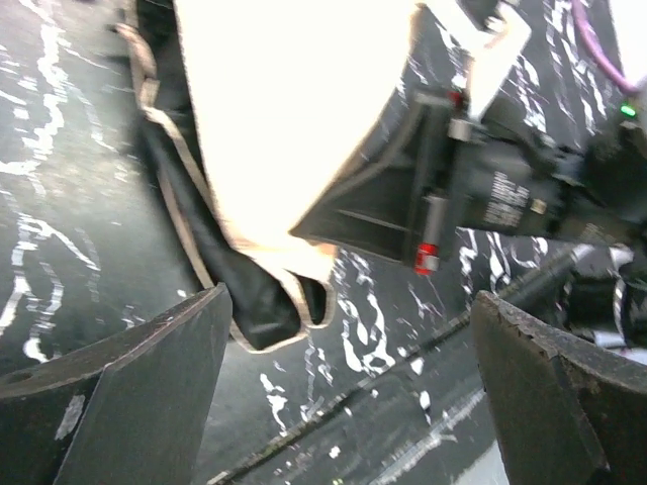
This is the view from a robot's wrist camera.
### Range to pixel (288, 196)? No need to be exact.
~26 centimeters

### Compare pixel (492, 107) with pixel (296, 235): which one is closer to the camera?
pixel (492, 107)

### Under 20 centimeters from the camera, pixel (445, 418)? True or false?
false

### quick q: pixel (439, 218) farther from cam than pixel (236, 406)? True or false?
false

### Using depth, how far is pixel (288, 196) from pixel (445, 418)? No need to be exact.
~24 centimeters

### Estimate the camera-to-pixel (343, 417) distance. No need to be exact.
~32 centimeters

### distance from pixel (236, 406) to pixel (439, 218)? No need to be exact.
~17 centimeters

